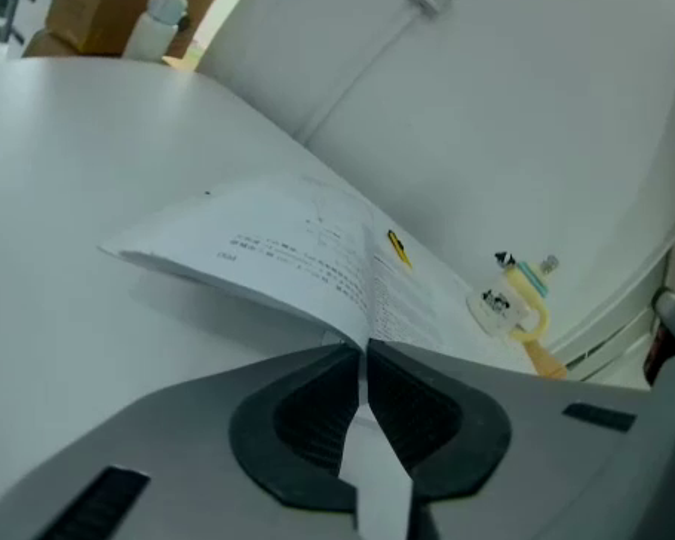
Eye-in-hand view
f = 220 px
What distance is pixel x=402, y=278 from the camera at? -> It's roughly 34.9 centimeters from the lens.
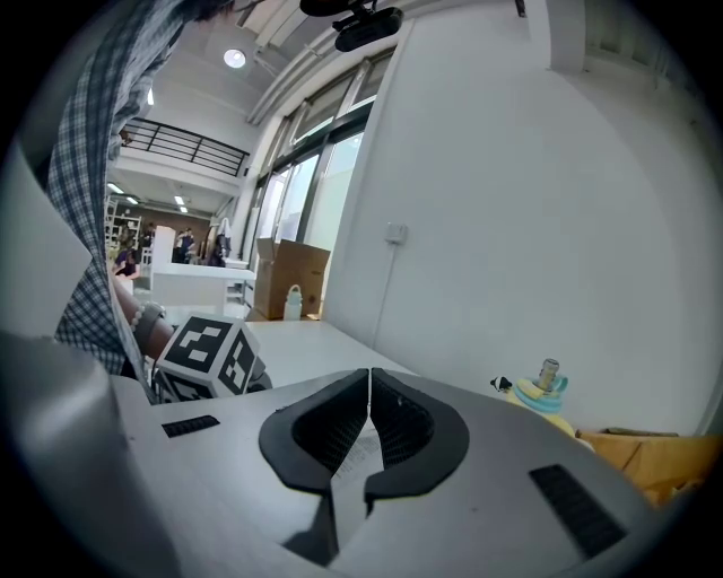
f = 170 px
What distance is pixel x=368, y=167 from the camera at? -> It's roughly 85.2 centimeters from the lens.
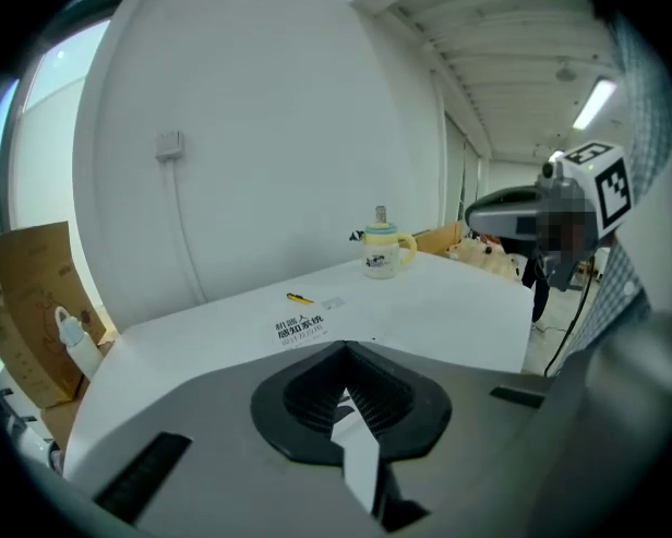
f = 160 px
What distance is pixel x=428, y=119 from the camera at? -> It's roughly 97.5 centimeters from the lens.
